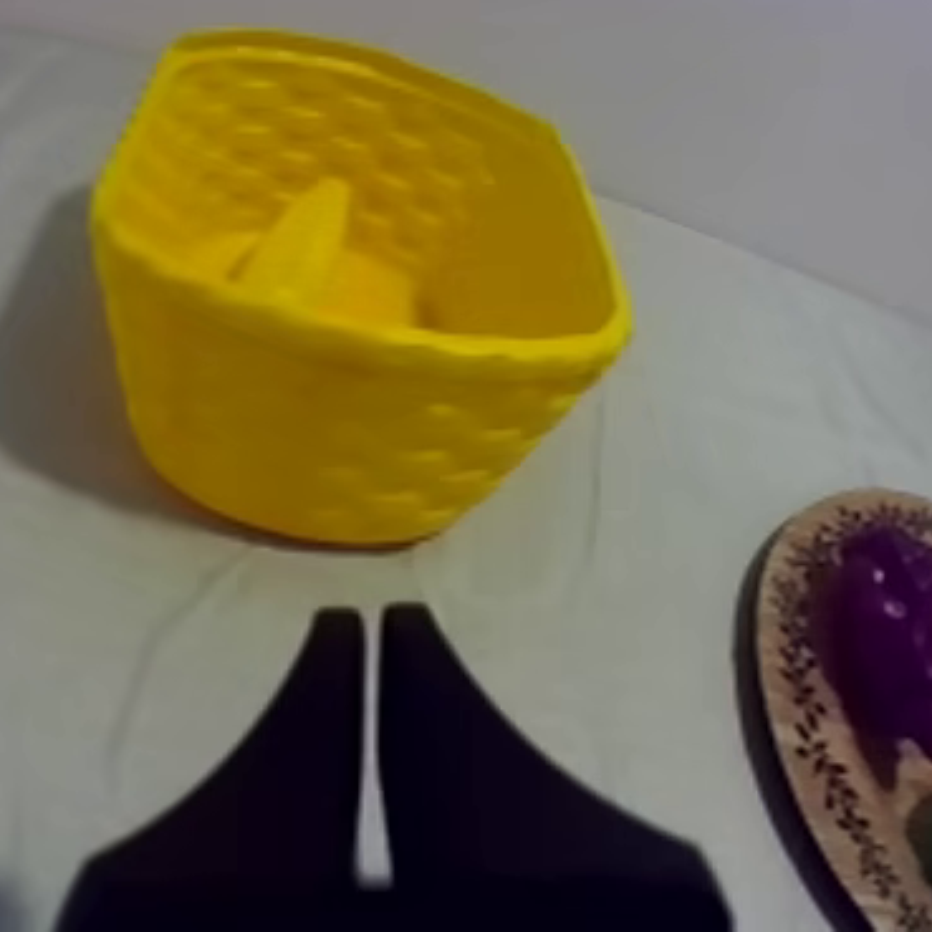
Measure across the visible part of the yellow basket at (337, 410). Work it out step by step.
Actual size ≈ 17.6 cm
Edges: (102, 178), (567, 411)
Size in pixels = √((567 − 102)² + (411 − 178)²) = 520 px
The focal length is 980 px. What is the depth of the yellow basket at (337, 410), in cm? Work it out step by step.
Depth = focal length × actual size / size in pixels = 980 × 17.6 / 520 = 33.2 cm
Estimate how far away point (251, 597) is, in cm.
34.3
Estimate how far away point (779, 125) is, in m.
0.648
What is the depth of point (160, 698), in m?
0.300
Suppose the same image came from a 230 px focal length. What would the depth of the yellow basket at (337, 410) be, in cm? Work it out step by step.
Depth = focal length × actual size / size in pixels = 230 × 17.6 / 520 = 7.8 cm
